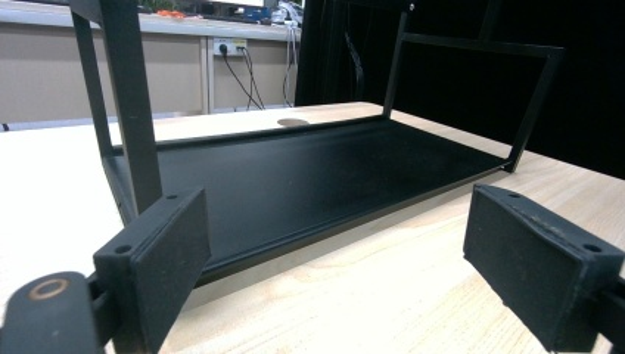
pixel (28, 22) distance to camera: 103.6 centimetres
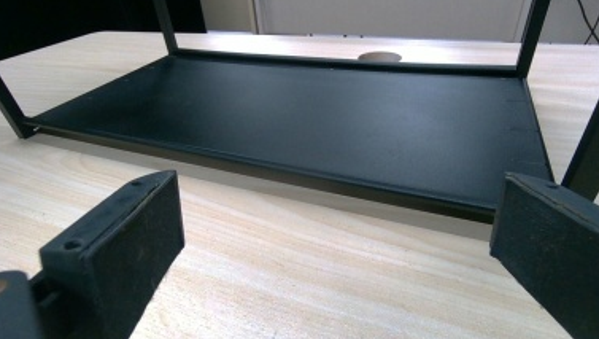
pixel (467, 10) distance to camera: 128.2 centimetres
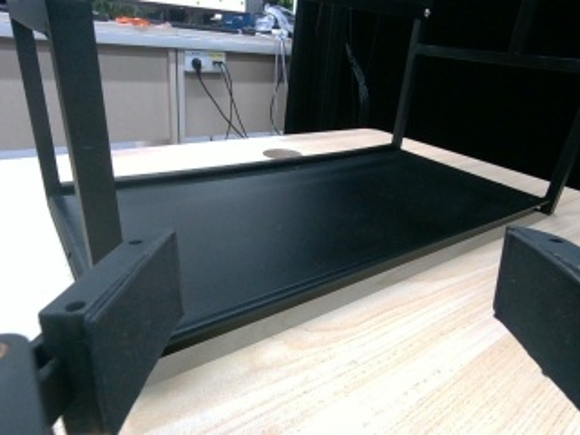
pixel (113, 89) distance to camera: 135.2 centimetres
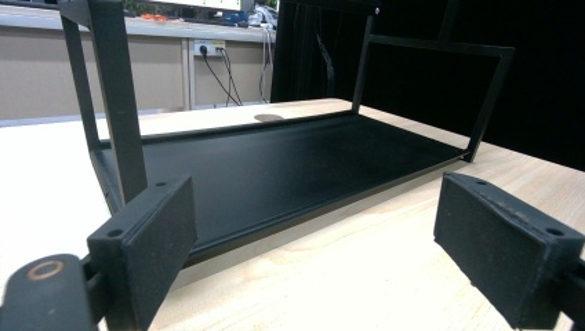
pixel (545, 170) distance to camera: 36.5 centimetres
